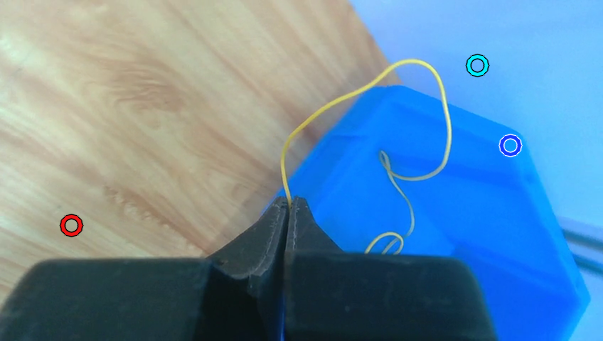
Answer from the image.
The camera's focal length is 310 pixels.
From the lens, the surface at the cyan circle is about 19.4 centimeters away.
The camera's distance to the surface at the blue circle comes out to 15.0 centimeters.
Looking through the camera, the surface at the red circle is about 16.4 centimeters away.
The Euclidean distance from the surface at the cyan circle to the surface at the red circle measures 25.9 centimeters.
